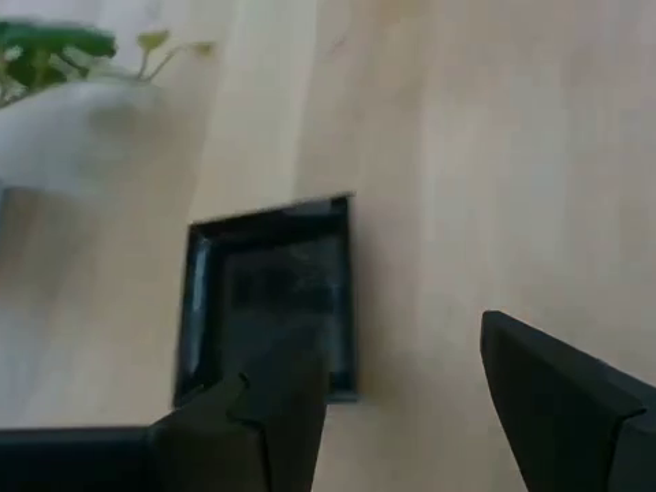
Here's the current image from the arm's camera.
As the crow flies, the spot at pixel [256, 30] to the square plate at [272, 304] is 14 centimetres.
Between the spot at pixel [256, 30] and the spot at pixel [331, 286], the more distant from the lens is the spot at pixel [256, 30].
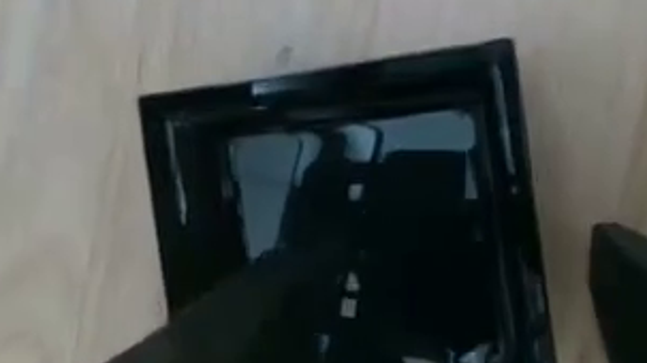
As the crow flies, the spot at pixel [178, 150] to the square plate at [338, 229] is 3 centimetres.
